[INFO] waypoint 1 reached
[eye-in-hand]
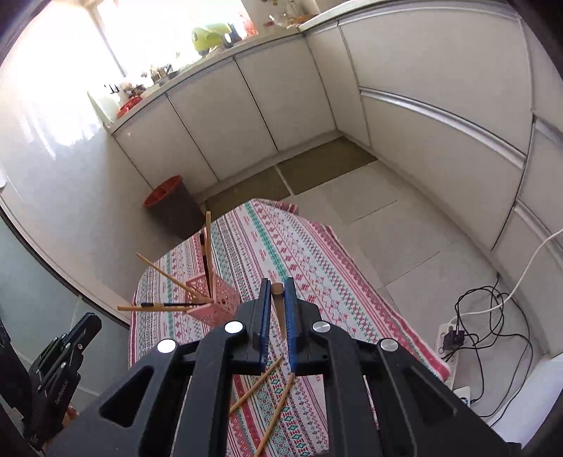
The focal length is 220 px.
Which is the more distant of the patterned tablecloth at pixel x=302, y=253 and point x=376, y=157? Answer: Point x=376, y=157
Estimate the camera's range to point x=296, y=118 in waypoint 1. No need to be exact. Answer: Approximately 1126 mm
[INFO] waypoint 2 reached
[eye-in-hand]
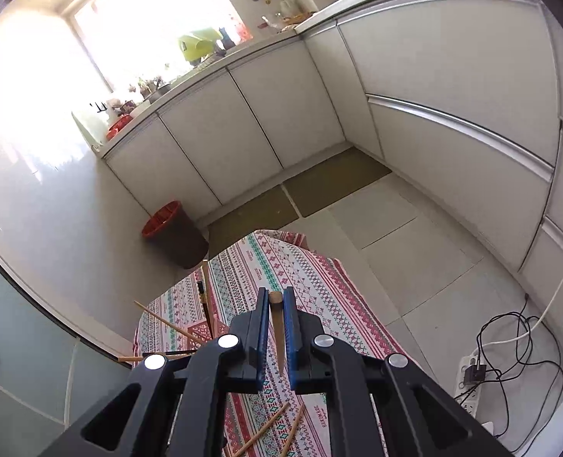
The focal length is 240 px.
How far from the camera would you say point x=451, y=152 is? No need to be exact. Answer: Approximately 502 mm
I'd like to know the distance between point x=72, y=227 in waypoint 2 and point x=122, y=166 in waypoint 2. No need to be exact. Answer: Approximately 512 mm
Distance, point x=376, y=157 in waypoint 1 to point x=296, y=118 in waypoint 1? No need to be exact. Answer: Approximately 502 mm
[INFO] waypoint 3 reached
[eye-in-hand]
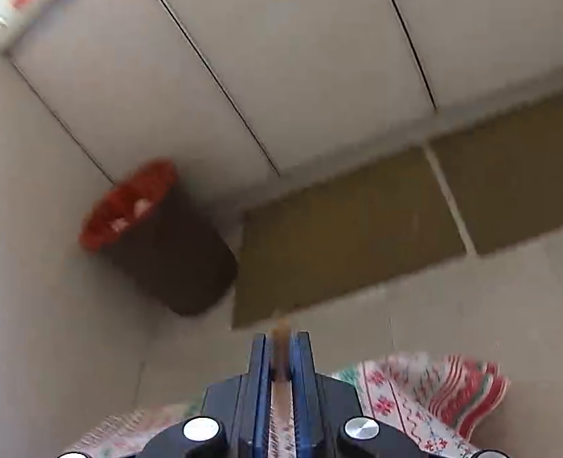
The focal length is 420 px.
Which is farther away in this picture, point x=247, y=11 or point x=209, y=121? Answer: Point x=209, y=121
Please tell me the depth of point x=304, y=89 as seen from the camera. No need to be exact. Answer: Approximately 858 mm
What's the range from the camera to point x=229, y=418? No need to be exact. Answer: Approximately 86 mm
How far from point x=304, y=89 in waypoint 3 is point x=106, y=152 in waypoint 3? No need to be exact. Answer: Approximately 512 mm
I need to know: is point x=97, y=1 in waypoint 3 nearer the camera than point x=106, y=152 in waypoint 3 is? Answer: Yes
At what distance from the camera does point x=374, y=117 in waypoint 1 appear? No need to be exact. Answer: Approximately 754 mm
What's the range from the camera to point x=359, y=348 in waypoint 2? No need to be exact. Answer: Approximately 335 mm
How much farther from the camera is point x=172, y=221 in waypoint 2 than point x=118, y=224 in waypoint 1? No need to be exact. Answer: 237 mm
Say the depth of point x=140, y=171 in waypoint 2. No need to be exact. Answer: Approximately 1084 mm
